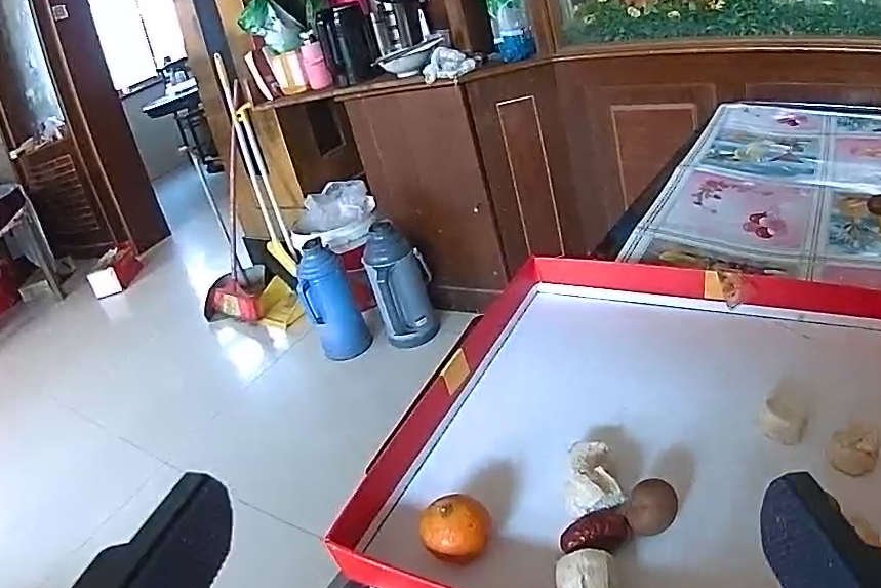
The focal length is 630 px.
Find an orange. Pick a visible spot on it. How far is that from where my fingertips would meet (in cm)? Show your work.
Where the fingertips would meet: pixel (493, 464), depth: about 13.1 cm
Orange: pixel (451, 523), depth: about 26.4 cm
Ahead = object depth - fingertip depth = 26.4 - 13.1 = 13.3 cm
Right of the fingertips: about -1.8 cm
Down from the fingertips: about 6.3 cm
Distance = sqrt(ahead^2 + right^2 + down^2) = sqrt(13.3^2 + (-1.8)^2 + 6.3^2) = 14.8 cm
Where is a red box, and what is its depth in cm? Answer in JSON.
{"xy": [451, 418], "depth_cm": 35.7}
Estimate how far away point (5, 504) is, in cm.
150.7
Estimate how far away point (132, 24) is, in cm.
395.9
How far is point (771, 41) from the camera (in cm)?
124.8
